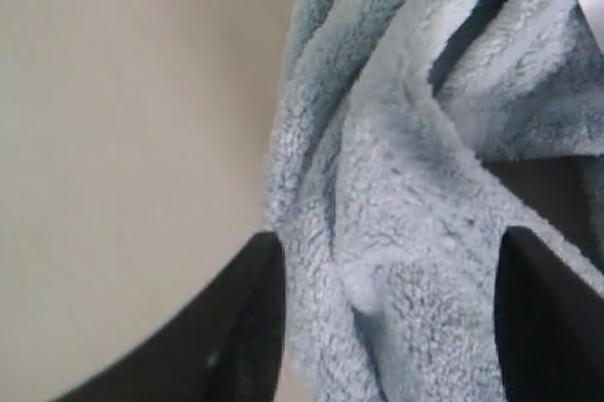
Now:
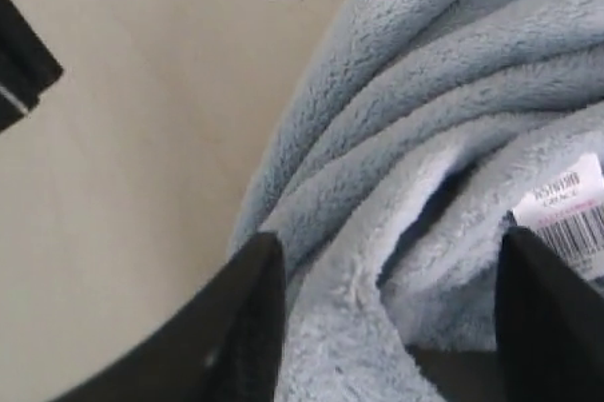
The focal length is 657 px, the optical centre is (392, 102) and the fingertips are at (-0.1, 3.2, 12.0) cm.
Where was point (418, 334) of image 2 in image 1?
[484, 146]
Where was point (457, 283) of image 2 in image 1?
[522, 90]
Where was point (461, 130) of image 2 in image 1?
out of view
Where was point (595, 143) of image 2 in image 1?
out of view
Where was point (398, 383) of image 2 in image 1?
[458, 175]
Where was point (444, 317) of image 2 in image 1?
[510, 128]
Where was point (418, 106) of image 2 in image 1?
out of view
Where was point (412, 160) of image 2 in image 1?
out of view
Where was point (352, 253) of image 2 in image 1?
[398, 48]
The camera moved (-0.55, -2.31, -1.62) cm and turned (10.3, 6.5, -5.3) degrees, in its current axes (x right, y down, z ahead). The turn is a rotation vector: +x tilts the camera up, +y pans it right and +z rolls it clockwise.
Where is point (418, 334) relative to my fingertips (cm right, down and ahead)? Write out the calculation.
Same point in image 1: (484, 146)
Lens distortion: small
Without the rotation = (484, 146) rotated by (-10.3, -6.5, 5.3) degrees = (400, 272)
Disparity in y = 272 - 334 = -62 px
Pixels from centre = 272 - 102 = 170 px
Depth = (focal length * move down - pixels from centre * move ahead) / disparity = (657 * (-2.31) - 170 * (-1.62)) / (-62) = (-1517.67 - (-275.4)) / (-62) = -1242.27 / (-62) = 20.0 cm
Right of the camera = (x - centre x) * depth / focal length = (418 - 392) * 20.0 / 657 = 0.8 cm
Down from the camera = (y - centre y) * depth / focal length = (334 - 102) * 20.0 / 657 = 7.1 cm
Offset = (right, down, depth) - fingertips = (0.8, 7.1, 20.0) - (-0.1, 3.2, 12.0) = (0.9, 3.9, 8.0) cm
Between the fingers? no
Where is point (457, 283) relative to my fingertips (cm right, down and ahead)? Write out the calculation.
Same point in image 1: (522, 90)
Lens distortion: small
Without the rotation = (522, 90) rotated by (-10.3, -6.5, 5.3) degrees = (442, 217)
Disparity in y = 217 - 283 = -66 px
Pixels from centre = 217 - 102 = 115 px
Depth = (focal length * move down - pixels from centre * move ahead) / disparity = (657 * (-2.31) - 115 * (-1.62)) / (-66) = (-1517.67 - (-186.3)) / (-66) = -1331.37 / (-66) = 20.2 cm
Right of the camera = (x - centre x) * depth / focal length = (457 - 392) * 20.2 / 657 = 2.0 cm
Down from the camera = (y - centre y) * depth / focal length = (283 - 102) * 20.2 / 657 = 5.6 cm
Offset = (right, down, depth) - fingertips = (2.0, 5.6, 20.2) - (-0.1, 3.2, 12.0) = (2.1, 2.4, 8.2) cm
Between the fingers? no
